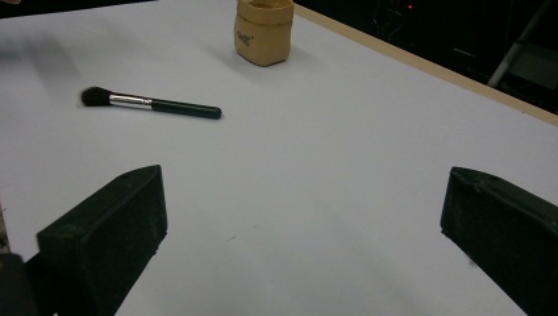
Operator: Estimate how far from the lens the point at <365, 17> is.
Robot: It's roughly 175 cm from the lens.
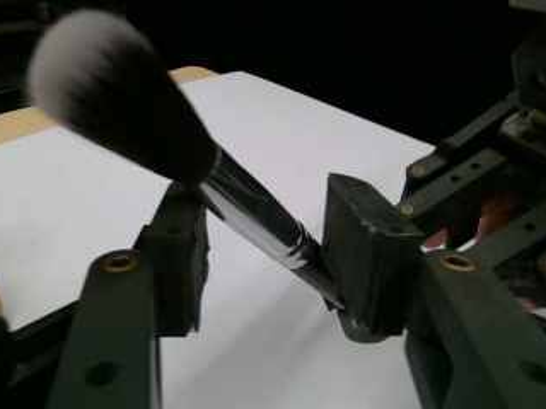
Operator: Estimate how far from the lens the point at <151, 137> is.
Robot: It's roughly 7 cm from the lens.
